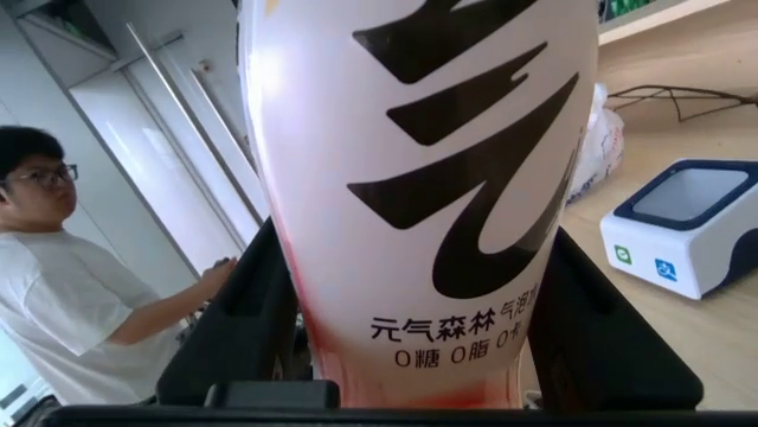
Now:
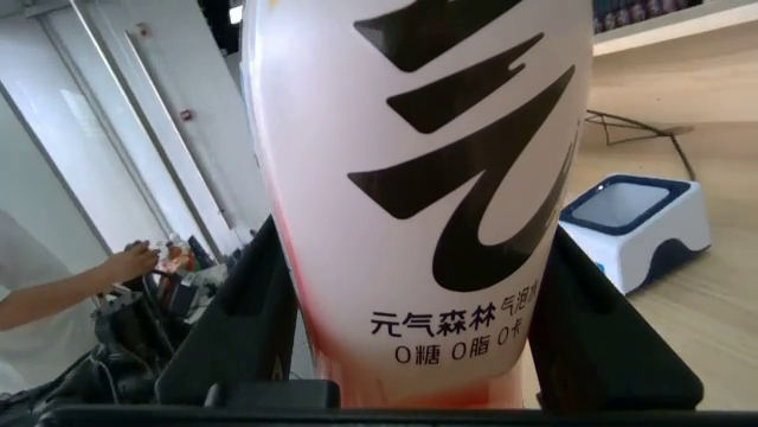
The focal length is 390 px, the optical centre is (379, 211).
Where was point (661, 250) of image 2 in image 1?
[743, 243]
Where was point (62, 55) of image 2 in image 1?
[142, 99]
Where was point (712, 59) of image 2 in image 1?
out of view
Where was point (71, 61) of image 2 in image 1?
[149, 103]
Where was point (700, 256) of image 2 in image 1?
out of view
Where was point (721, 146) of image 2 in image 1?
out of view
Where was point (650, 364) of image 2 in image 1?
on the gripper
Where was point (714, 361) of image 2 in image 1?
out of view
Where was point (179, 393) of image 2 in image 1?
on the gripper
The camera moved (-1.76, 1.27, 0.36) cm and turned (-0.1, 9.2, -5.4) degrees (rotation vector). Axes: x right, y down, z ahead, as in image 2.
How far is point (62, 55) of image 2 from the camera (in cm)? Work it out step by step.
In image 1: (142, 99)
Lens distortion: small
Without the rotation = (142, 99) rotated by (0.1, -9.2, 5.4) degrees = (60, 57)
Disparity in x = 60 − 62 = -2 px, too small to triangulate
Depth by eye ≈ 262.0 cm
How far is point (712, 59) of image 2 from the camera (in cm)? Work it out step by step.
In image 1: out of view, so can't triangulate
Depth by eye ≈ 55.1 cm
